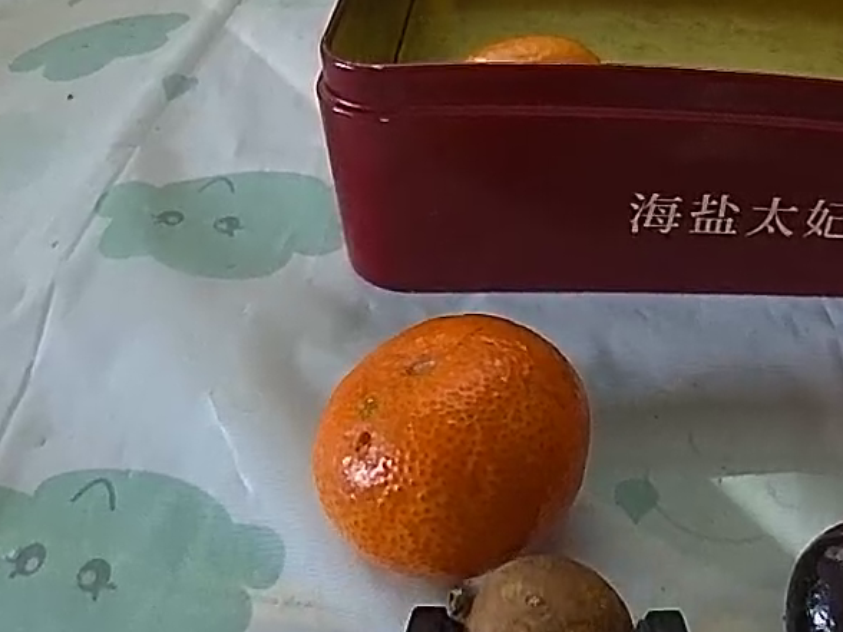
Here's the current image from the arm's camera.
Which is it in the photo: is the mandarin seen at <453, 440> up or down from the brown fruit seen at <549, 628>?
Up.
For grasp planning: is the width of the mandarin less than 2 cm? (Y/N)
N.
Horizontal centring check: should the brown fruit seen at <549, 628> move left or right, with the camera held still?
Left.
